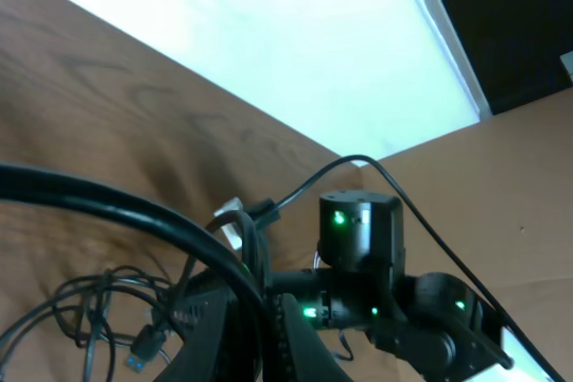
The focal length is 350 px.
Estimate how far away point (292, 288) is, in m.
0.302
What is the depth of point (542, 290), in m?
0.755
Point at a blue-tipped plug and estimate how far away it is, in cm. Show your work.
Position in the image: (150, 340)
Endpoints: (134, 342), (155, 355)
Size in the image = √((155 − 134)² + (355 − 342)²) = 25 px
Actual size ≈ 2.5 cm
Distance from the camera = focal length × actual size / size in the image = 350 × 2.5 / 25 = 35.0 cm
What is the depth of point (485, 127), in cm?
89.7
